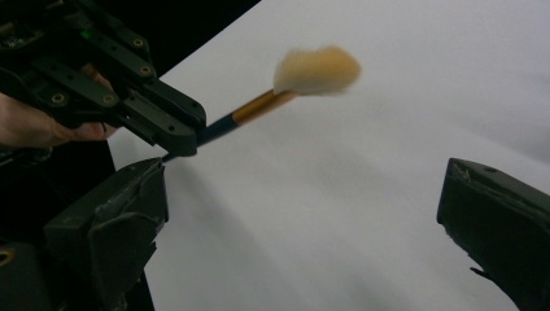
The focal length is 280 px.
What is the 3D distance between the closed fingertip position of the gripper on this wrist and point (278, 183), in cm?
14.1

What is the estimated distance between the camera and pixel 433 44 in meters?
0.270

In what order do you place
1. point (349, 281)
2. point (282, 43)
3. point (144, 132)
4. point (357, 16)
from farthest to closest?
point (282, 43), point (357, 16), point (349, 281), point (144, 132)

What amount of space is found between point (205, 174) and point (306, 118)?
0.119 m

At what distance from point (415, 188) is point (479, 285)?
6.7 centimetres

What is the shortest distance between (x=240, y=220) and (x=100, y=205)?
188 millimetres

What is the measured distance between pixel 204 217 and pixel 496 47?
29.8cm

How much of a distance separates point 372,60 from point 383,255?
19.8 centimetres

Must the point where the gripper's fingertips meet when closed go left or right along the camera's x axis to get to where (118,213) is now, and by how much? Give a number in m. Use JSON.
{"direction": "left", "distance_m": 0.046}

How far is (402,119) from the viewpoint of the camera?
23.6 cm

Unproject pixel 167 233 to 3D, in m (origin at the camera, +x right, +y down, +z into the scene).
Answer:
(-0.101, 0.075, 0.268)

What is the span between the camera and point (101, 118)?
14.4cm

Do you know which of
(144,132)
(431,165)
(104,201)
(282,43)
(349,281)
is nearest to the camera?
(104,201)

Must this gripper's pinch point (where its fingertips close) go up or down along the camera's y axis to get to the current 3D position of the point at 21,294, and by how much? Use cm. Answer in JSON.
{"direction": "down", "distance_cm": 1.8}

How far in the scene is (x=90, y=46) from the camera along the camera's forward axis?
160 millimetres

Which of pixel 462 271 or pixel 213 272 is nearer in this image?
pixel 462 271

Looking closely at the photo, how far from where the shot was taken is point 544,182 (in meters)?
0.172

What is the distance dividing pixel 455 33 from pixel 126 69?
28.7 centimetres

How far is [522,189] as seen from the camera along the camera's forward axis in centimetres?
6.8

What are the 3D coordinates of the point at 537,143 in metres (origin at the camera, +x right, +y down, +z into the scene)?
(0.174, -0.008, 0.185)

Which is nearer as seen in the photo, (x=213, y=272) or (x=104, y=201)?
(x=104, y=201)

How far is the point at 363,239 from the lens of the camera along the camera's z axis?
0.195 meters

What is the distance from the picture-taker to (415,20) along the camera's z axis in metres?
0.300

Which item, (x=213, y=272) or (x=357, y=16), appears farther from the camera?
(x=357, y=16)

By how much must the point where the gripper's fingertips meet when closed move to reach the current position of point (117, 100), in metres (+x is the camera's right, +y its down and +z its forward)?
(-0.088, -0.034, 0.029)

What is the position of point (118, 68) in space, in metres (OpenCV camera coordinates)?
(-0.090, -0.050, 0.161)

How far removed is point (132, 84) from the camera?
165 mm
